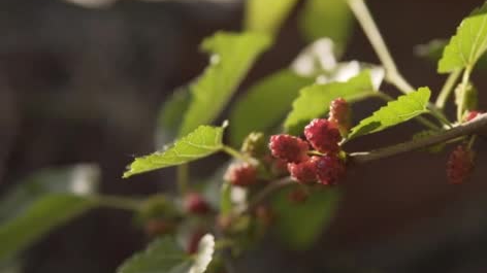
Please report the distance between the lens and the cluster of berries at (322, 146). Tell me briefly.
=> About 477 millimeters from the camera.
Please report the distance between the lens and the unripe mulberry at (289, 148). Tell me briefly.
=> About 479 millimeters from the camera.
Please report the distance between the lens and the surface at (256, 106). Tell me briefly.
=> About 650 millimeters from the camera.
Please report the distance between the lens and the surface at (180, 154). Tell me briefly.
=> About 489 millimeters from the camera.
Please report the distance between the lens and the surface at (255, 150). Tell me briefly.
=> About 520 millimeters from the camera.
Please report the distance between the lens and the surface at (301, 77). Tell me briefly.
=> About 629 millimeters from the camera.
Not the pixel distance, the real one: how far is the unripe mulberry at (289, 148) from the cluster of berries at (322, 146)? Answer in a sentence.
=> That's roughly 12 millimeters.
